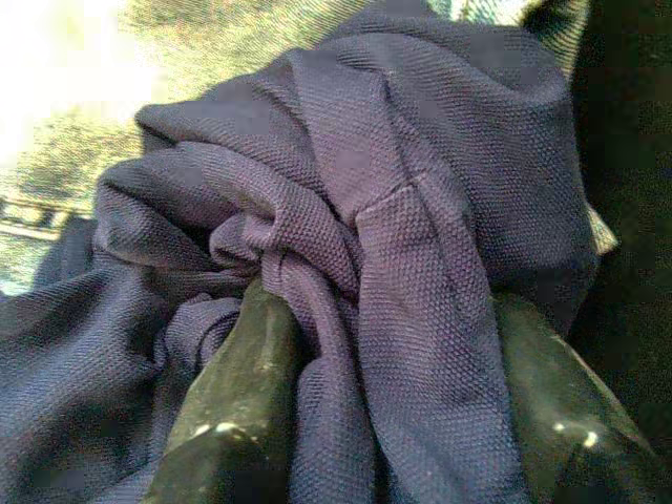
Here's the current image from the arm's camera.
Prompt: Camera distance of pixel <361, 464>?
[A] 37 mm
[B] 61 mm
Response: [B] 61 mm

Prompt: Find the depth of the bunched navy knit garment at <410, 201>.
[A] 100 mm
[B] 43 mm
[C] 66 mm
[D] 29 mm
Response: [C] 66 mm

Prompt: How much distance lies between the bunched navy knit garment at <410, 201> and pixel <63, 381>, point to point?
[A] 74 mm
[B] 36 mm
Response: [A] 74 mm

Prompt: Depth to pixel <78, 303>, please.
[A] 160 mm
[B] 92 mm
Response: [B] 92 mm

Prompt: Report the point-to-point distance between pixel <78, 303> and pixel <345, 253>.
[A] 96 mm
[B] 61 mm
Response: [B] 61 mm

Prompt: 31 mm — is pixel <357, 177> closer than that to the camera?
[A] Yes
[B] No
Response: [B] No

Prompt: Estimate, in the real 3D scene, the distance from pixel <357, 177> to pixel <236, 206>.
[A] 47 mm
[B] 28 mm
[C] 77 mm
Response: [B] 28 mm

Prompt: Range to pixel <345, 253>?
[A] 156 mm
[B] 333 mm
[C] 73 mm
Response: [C] 73 mm

